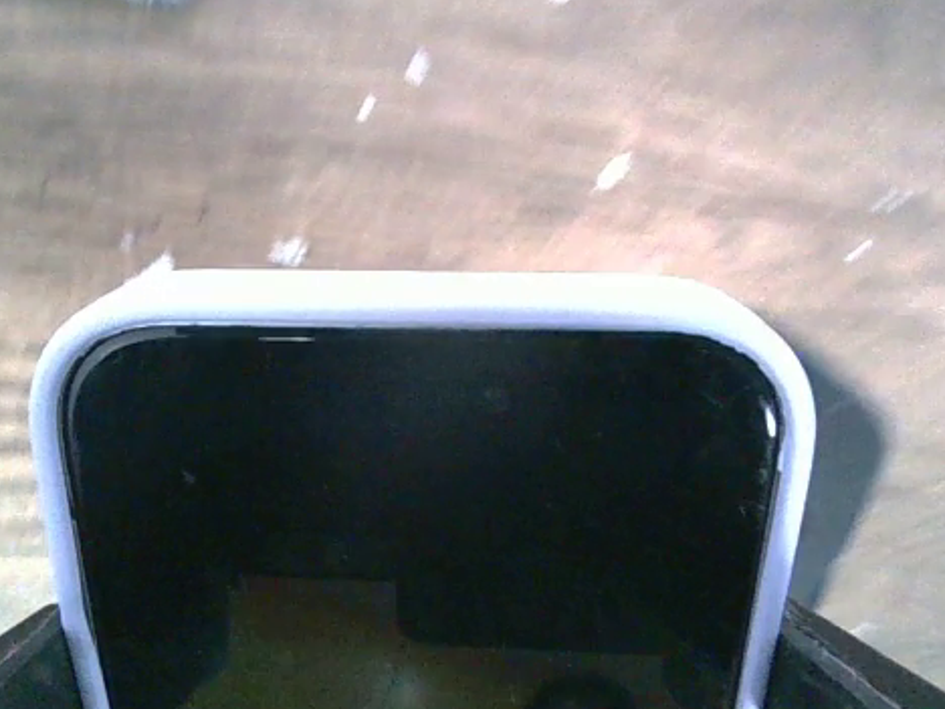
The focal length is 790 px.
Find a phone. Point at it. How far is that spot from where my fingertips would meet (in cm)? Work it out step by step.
Where the fingertips would meet: pixel (417, 646), depth ≈ 9.5 cm
Phone: pixel (425, 552), depth ≈ 7.8 cm
Forward = object depth - fingertip depth = 7.8 - 9.5 = -1.7 cm
Right of the fingertips ≈ 0.1 cm
Down from the fingertips ≈ -1.5 cm
Distance = sqrt(forward^2 + right^2 + down^2) = sqrt((-1.7)^2 + 0.1^2 + (-1.5)^2) = 2.3 cm
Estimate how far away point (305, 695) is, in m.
0.083
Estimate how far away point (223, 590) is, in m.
0.079
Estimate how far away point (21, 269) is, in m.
0.226
